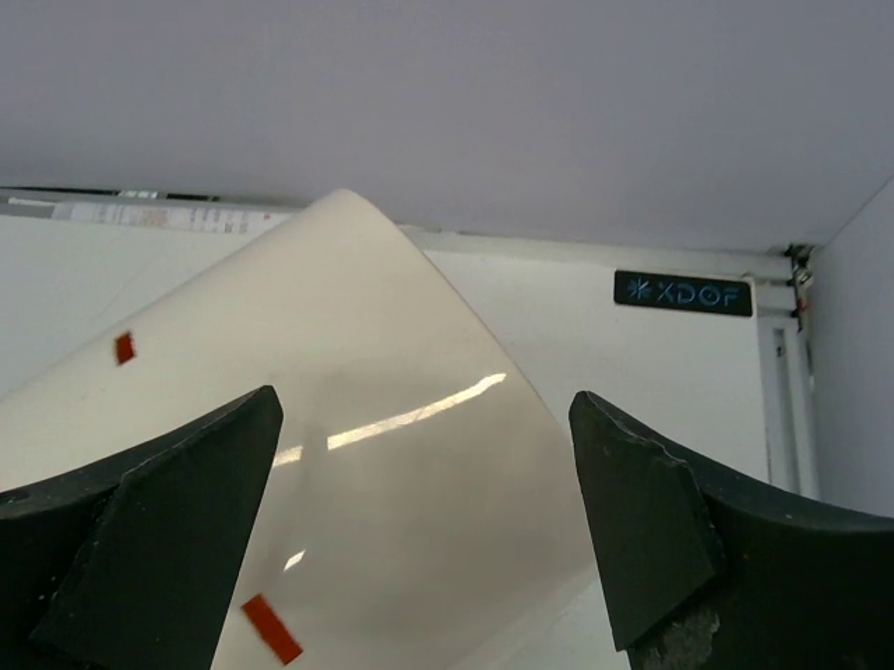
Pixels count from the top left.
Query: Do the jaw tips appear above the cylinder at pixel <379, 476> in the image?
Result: Yes.
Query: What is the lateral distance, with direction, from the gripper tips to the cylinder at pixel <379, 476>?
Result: 15 millimetres to the left.
